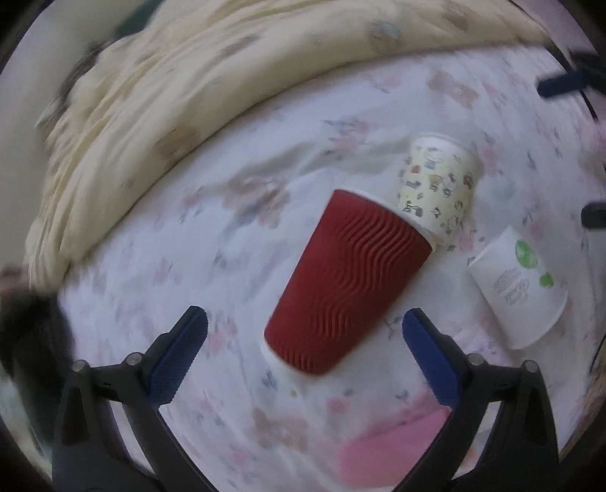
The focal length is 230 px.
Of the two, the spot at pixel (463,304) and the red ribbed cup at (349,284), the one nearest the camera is the red ribbed cup at (349,284).
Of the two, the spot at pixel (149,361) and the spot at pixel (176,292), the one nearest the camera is the spot at pixel (149,361).
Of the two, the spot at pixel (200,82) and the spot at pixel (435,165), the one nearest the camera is the spot at pixel (435,165).
